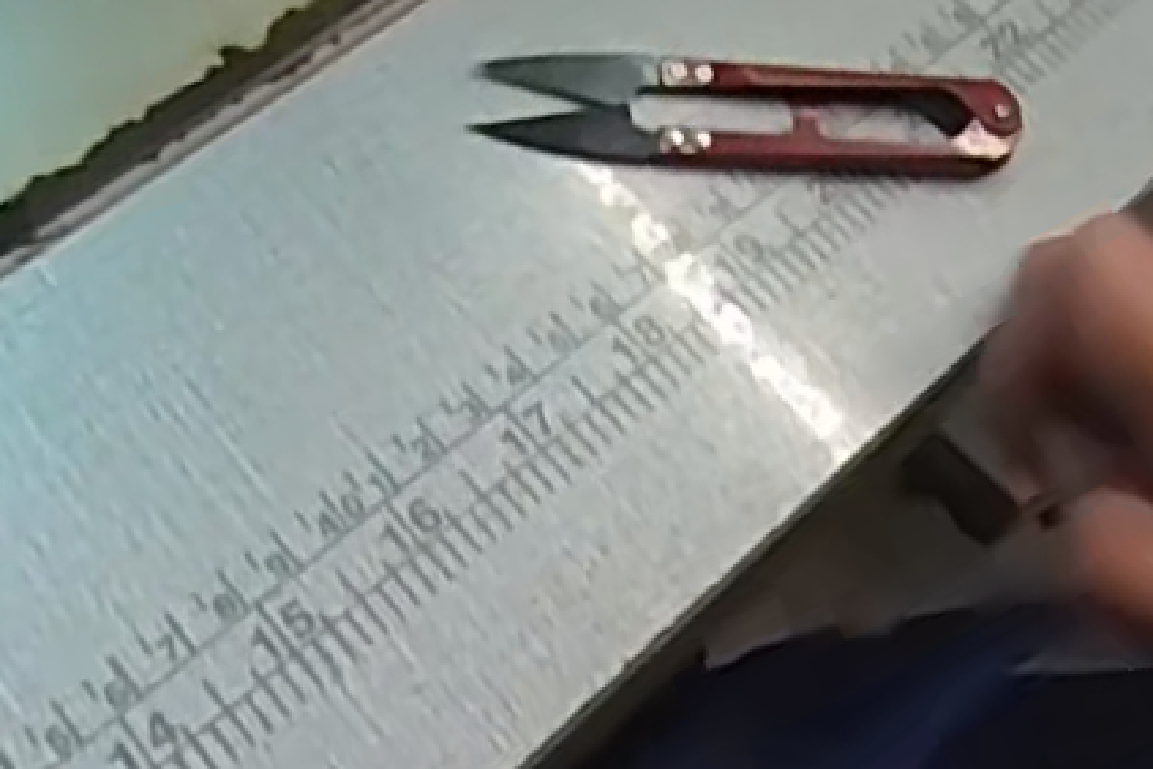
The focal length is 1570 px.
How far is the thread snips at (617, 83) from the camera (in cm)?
30.1
